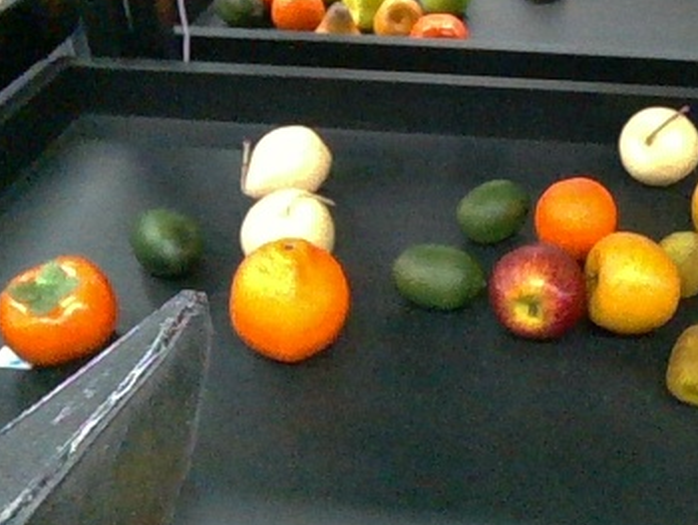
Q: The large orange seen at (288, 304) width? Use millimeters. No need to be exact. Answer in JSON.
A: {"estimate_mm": 96}
